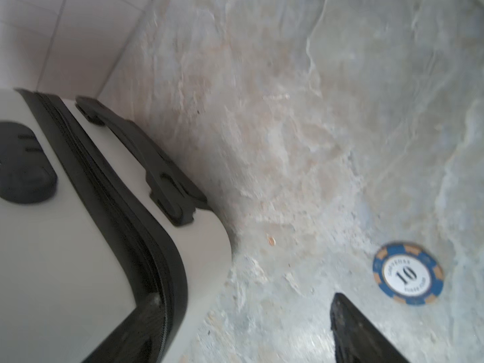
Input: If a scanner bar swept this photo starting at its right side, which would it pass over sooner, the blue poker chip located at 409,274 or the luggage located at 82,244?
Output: The blue poker chip.
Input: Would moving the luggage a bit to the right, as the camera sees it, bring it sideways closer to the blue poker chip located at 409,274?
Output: Yes.
